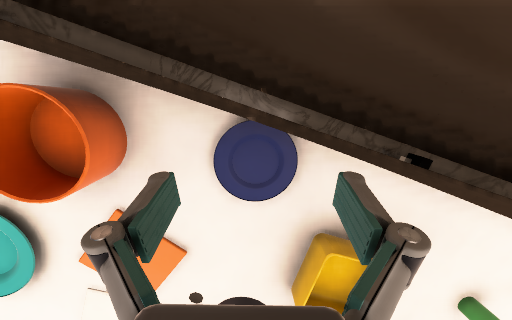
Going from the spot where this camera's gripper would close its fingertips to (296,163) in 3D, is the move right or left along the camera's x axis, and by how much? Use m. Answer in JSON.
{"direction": "right", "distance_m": 0.042}

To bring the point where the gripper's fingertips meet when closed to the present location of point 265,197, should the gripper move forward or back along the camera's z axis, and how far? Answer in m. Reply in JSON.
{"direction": "forward", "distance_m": 0.098}

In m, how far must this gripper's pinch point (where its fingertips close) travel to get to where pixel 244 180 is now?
0.095

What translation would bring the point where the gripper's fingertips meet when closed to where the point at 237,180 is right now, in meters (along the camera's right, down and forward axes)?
(-0.019, 0.004, 0.092)

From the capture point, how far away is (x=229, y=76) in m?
0.810

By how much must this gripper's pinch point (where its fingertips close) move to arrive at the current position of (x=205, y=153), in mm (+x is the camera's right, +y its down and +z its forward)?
(-52, -24, 90)

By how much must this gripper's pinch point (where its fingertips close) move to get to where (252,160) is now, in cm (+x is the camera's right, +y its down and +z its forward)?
(-0.4, -1.6, 9.0)

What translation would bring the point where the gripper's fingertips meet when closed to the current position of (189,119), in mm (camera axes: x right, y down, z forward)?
(-66, -57, 81)

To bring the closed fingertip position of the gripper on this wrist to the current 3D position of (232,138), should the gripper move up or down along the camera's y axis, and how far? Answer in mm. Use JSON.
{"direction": "up", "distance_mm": 38}

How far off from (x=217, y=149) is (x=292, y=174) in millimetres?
81

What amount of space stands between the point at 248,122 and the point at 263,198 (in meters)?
0.081

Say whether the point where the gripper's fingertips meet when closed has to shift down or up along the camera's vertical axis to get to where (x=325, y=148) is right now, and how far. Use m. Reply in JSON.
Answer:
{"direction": "up", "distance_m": 0.029}

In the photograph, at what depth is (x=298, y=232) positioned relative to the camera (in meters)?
0.255

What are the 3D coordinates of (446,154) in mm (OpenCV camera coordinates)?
(753, -22, 866)

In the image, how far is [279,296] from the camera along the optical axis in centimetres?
27.6

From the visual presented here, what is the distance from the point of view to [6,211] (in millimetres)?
229

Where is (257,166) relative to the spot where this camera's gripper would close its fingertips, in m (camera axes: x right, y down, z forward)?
(0.002, -0.010, 0.092)

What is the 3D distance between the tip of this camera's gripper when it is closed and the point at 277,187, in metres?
0.099

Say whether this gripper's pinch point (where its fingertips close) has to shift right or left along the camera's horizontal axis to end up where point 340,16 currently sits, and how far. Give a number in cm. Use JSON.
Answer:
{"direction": "right", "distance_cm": 5.9}

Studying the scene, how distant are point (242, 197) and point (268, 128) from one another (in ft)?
0.253
